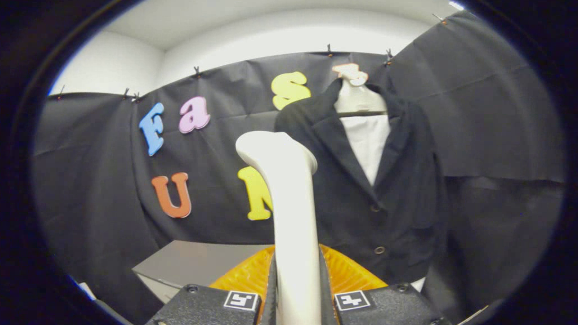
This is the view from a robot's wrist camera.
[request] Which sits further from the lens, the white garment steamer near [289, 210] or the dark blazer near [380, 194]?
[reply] The dark blazer
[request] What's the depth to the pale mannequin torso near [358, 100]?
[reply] 39.1 centimetres
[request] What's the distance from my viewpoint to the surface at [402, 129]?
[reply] 34.1 centimetres
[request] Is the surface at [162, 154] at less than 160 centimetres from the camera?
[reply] Yes
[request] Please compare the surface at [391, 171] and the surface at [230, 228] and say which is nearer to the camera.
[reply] The surface at [391, 171]
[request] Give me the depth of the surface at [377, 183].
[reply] 34.2 centimetres
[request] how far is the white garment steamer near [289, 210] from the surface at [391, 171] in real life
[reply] 31.0 centimetres
